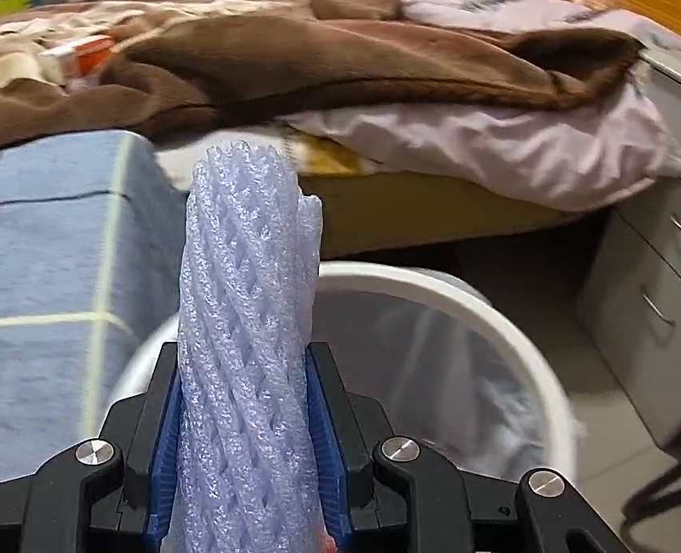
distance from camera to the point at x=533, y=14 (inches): 39
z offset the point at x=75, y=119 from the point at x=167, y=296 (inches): 8
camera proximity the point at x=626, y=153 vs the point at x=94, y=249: point at x=94, y=249
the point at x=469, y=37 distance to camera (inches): 28
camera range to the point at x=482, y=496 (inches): 3
